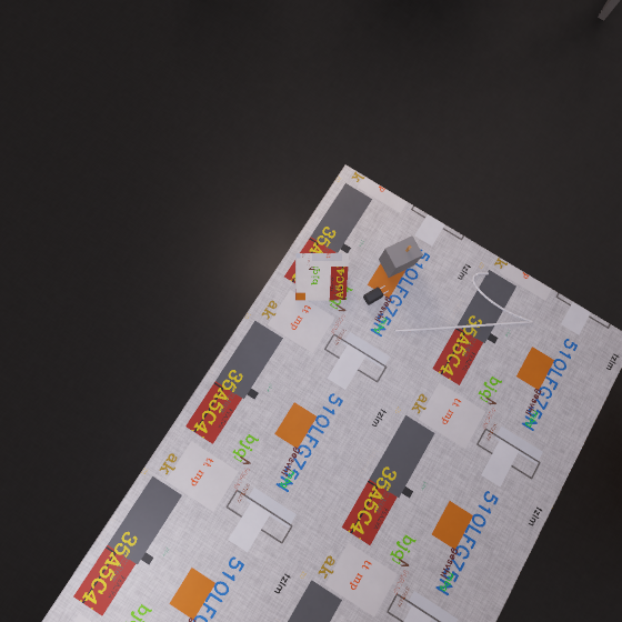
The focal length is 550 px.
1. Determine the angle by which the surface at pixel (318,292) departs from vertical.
roughly 47°
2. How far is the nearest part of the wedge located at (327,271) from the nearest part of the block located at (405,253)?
roughly 0.07 meters
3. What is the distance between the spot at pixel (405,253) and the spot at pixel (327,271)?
roughly 0.16 meters
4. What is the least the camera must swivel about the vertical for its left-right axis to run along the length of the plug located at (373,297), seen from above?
roughly 31°
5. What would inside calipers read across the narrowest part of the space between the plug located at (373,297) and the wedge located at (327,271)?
roughly 0.04 meters
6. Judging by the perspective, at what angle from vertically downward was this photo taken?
roughly 12°
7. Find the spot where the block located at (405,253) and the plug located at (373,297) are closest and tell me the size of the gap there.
roughly 0.02 meters
